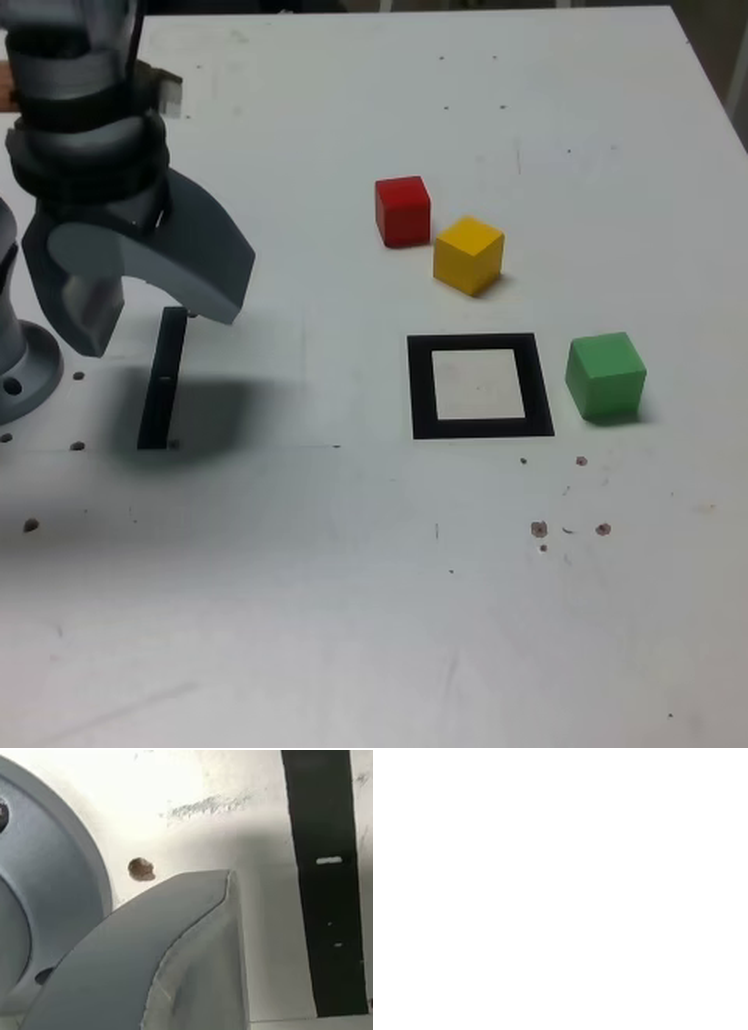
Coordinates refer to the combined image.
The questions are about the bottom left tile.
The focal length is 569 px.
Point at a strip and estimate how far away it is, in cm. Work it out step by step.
Pixel: (321, 813)
Edges: (287, 799), (354, 793)
Span in pixels = √((354 − 287)² + (799 − 793)²) = 67 px
Actual span ≈ 2.0 cm
Depth = focal length × actual span / span in pixels = 569 × 2.0 / 67 = 17.0 cm
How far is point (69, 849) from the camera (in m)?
0.180
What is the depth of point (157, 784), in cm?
17.5
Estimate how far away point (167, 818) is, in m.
0.181
